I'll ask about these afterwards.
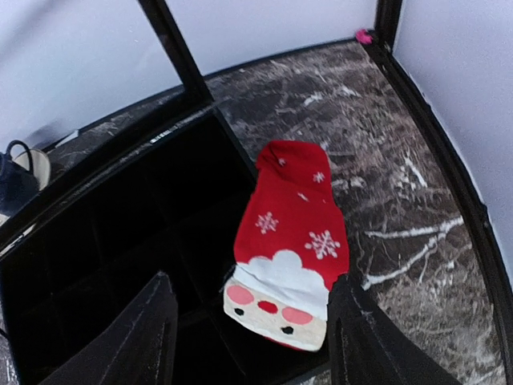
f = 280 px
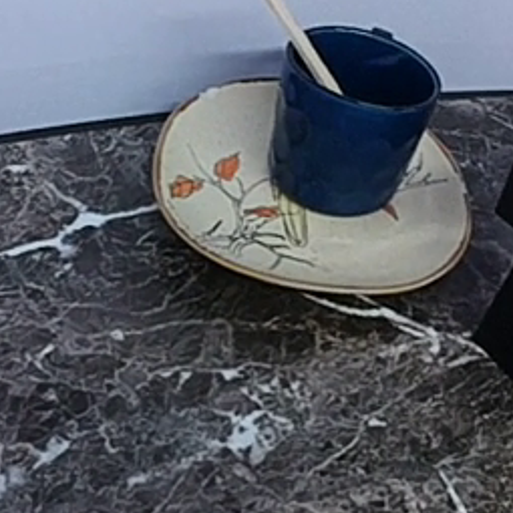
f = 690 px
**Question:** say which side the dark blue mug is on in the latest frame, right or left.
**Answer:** right

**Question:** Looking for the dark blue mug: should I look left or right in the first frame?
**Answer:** left

